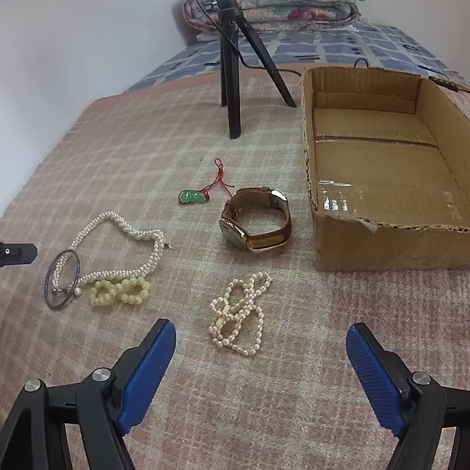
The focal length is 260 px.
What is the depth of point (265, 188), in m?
0.222
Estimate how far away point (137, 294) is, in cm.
20.6
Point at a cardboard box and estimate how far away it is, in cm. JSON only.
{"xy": [409, 188], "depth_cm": 21.3}
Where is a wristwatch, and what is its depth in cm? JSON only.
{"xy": [235, 234], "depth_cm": 20.1}
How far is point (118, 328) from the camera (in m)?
0.193
